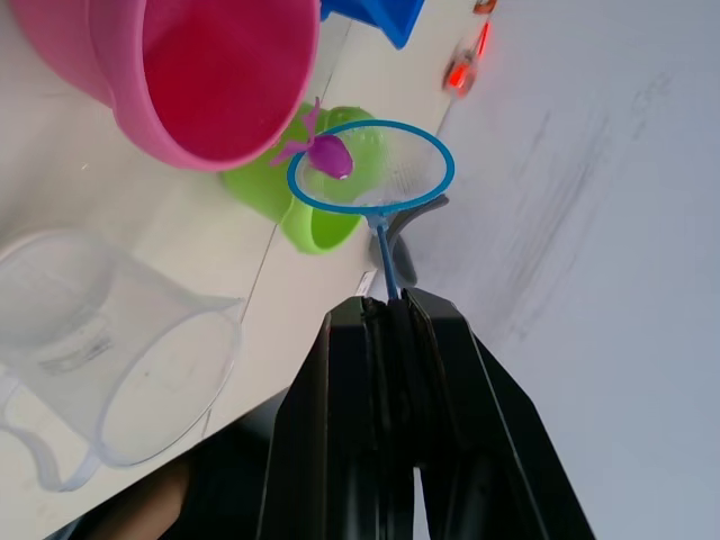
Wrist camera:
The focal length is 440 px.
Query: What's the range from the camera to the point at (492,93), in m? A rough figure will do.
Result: The camera is 0.72 metres from the point at (492,93).
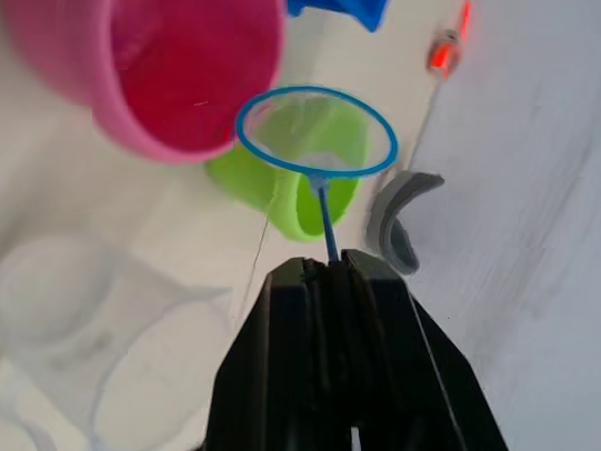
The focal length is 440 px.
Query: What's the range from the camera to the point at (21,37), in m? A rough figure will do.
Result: The camera is 0.20 metres from the point at (21,37).
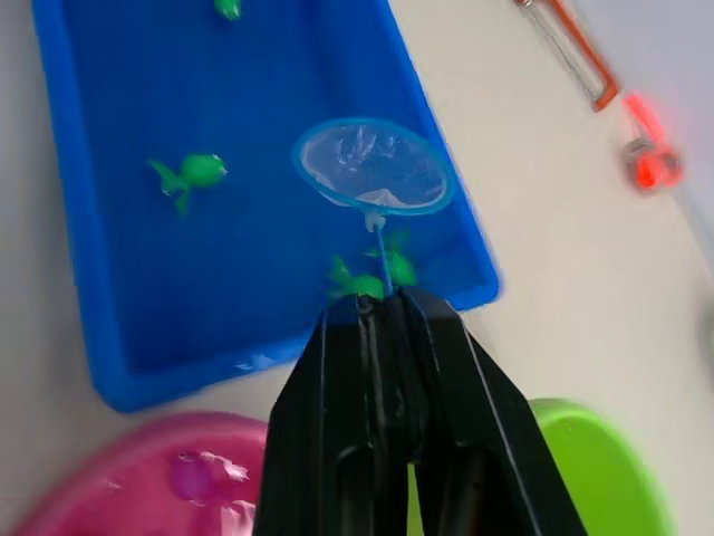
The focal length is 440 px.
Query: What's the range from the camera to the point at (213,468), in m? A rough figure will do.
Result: The camera is 0.17 metres from the point at (213,468).
